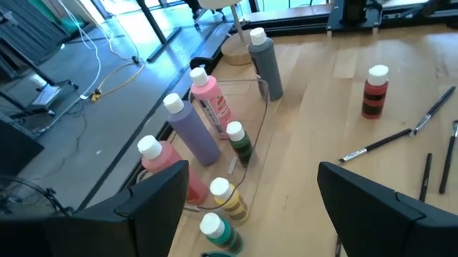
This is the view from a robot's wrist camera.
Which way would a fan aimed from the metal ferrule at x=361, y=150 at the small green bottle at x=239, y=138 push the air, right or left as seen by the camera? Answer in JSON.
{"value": "left"}

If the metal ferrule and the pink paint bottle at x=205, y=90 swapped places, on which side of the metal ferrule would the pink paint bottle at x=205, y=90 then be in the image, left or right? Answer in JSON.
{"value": "right"}

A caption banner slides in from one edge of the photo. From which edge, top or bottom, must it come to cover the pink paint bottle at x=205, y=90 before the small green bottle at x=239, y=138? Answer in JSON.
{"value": "top"}

